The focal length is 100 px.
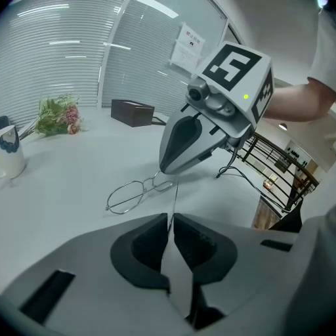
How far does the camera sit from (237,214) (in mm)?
173

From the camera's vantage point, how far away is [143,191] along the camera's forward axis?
0.549 ft

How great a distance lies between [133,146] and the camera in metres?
0.281

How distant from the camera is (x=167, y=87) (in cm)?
81.3

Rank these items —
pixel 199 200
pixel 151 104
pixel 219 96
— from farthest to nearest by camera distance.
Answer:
pixel 151 104 > pixel 199 200 > pixel 219 96

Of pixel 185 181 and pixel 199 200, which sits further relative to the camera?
pixel 185 181

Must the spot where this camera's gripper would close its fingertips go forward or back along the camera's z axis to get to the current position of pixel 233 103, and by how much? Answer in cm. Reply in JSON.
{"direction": "back", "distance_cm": 3.4}

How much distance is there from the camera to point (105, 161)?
0.199 meters

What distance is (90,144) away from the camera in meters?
0.230

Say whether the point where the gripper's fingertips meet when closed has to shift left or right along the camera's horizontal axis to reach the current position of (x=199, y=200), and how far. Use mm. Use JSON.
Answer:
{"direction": "right", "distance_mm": 51}

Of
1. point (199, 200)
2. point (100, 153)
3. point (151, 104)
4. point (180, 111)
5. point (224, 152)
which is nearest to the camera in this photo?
point (180, 111)

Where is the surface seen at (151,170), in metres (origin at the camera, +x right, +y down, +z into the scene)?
(-0.035, 0.007, 0.216)

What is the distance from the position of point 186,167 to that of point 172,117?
0.088m

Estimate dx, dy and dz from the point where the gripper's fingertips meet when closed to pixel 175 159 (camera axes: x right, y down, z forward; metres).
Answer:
(0.000, -0.063, 0.030)

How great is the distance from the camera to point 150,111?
439 millimetres

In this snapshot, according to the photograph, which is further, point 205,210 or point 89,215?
point 205,210

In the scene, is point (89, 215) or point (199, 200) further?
point (199, 200)

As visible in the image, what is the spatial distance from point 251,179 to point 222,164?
136mm

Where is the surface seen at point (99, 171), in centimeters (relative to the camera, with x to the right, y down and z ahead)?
(-13.3, 0.7, 17.1)

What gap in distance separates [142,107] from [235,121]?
411mm

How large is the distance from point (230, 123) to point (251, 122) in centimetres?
2.4

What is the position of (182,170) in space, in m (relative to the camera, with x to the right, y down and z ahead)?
(0.023, 0.005, 0.151)

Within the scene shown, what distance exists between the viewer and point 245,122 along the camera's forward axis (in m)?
0.089

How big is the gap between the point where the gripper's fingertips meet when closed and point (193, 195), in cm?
8.8

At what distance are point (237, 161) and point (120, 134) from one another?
519 millimetres

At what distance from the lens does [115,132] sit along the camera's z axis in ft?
1.069

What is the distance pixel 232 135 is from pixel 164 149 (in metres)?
0.098
